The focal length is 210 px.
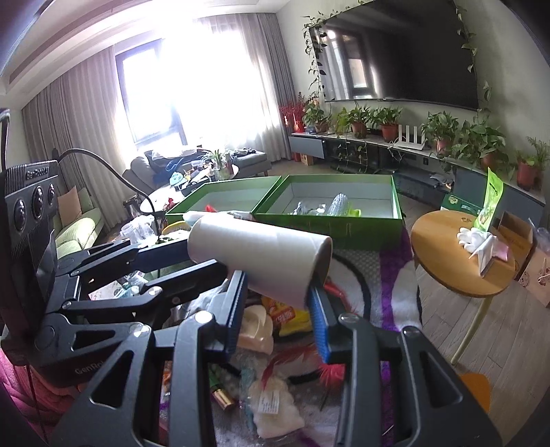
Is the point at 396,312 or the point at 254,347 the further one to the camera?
the point at 396,312

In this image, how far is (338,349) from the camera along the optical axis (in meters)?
0.06

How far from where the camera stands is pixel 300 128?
7.899 feet

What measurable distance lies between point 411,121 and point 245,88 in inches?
81.39

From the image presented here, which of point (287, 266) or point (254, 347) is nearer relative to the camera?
point (287, 266)

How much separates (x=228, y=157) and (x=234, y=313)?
131.4 centimetres

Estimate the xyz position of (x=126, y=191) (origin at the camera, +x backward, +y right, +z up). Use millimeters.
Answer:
(-2160, -1918, 404)

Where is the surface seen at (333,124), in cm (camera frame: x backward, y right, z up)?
(-198.4, 59.5, 103.3)

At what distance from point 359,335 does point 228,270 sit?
87 millimetres

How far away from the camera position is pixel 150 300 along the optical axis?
8.4 centimetres

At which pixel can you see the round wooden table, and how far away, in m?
[443,261], 0.398 m

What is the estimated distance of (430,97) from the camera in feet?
3.16

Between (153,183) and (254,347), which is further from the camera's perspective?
(153,183)

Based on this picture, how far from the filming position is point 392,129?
1.31m

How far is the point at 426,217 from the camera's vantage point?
559 mm

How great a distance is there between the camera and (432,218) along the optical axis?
548 millimetres

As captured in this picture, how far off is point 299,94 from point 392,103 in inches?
49.50

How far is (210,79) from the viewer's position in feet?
6.99
